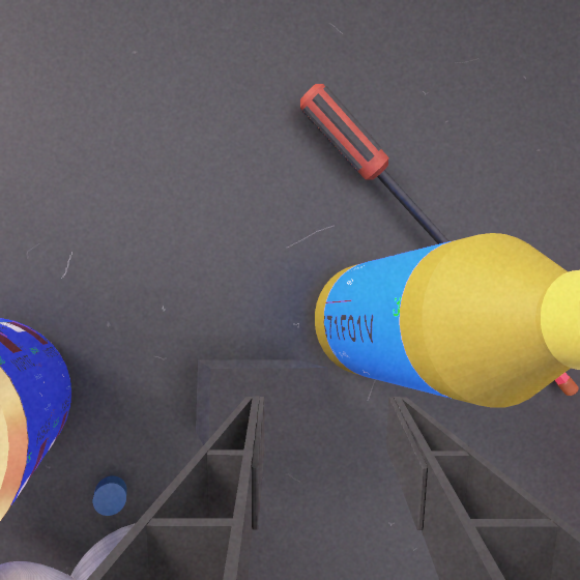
[INFO] the cap target offset from fingertips: left 92 mm / down 90 mm / forward 103 mm
[INFO] offset from gripper axis to the bottle: right 48 mm / up 9 mm
[INFO] fingertips to the screwdriver along approach axis: 179 mm
[INFO] TCP line-up move for the screwdriver: right 31 mm / up 73 mm
[INFO] the surface at x=400, y=221 gripper-relative location: right 60 mm / up 31 mm / forward 196 mm
[INFO] required lateral move for the surface at x=234, y=115: left
